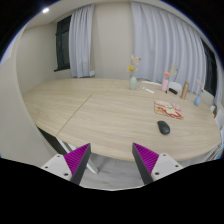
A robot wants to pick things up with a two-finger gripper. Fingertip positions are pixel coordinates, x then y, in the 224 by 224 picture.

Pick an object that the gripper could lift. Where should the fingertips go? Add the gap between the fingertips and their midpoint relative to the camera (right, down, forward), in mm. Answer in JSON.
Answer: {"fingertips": [[157, 128], [170, 132]], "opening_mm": 83, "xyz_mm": [286, 103, 411]}

